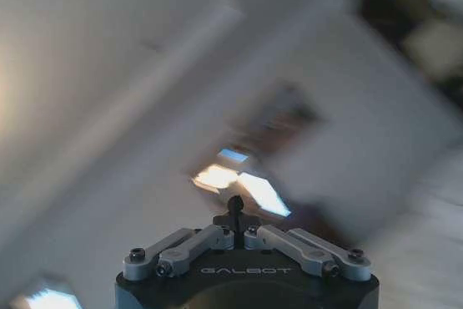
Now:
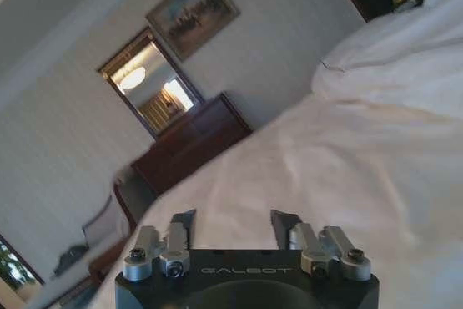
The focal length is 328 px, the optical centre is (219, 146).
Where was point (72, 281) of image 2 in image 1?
out of view
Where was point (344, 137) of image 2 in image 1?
out of view
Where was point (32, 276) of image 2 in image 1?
out of view
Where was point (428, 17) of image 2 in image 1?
out of view
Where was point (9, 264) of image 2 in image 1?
out of view
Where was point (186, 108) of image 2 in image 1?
[271, 210]
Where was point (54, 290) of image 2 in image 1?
out of view
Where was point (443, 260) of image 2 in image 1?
out of view
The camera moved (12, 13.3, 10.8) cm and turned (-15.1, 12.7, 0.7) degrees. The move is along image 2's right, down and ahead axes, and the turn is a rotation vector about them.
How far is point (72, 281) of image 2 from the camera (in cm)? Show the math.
Same point in image 1: out of view, so can't triangulate
Estimated depth ≈ 325.5 cm
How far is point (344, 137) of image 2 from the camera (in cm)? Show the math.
Same point in image 1: out of view, so can't triangulate
Estimated depth ≈ 71.5 cm
